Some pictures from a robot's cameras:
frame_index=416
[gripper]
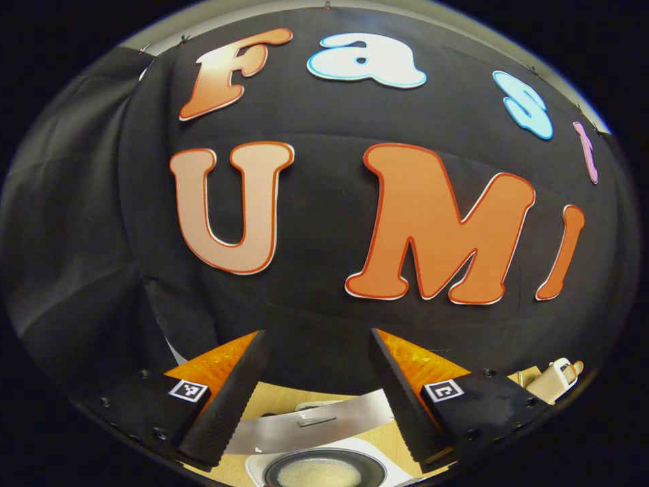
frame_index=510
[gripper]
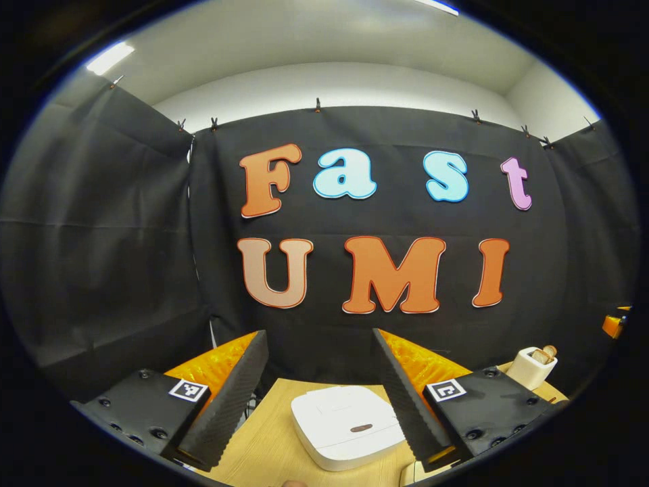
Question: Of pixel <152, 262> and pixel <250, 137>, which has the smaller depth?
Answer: Pixel <152, 262>

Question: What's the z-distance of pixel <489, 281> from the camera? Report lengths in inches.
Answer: 23.5 inches

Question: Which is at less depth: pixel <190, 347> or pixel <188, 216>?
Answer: Pixel <190, 347>

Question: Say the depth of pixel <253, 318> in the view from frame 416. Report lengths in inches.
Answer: 19.2 inches

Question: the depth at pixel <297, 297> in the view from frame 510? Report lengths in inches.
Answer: 31.7 inches

